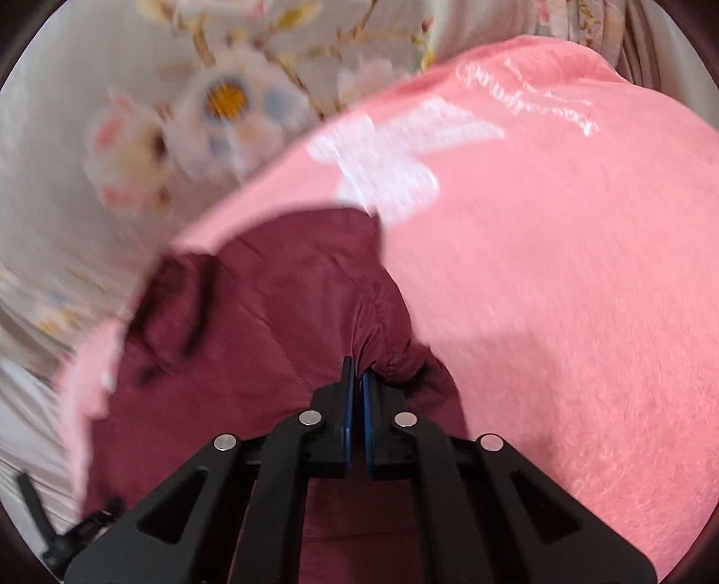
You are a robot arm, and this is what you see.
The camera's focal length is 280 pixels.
Is it pixel (204, 249) or pixel (406, 138) that's farther from the camera? Answer: pixel (204, 249)
I'd like the distance from the camera to pixel (481, 206). Give it in metres. Digits only. Answer: 0.185
Next: depth of pixel (454, 114) minus depth of pixel (542, 143). Give it in metres. Digits only. Answer: 0.107
How far does pixel (225, 131) lie from the point of view of this shot? Give it in metres. Digits only. Answer: 0.328
Give me the depth of pixel (386, 156). Give it in metres. Digits only. Answer: 0.281
need distance pixel (204, 249) to pixel (386, 156)
Give it in metres. Digits only. Answer: 0.270
Find the real distance, not the image one, between pixel (542, 143) and pixel (225, 131). Give it in metres. Digits only. Answer: 0.411
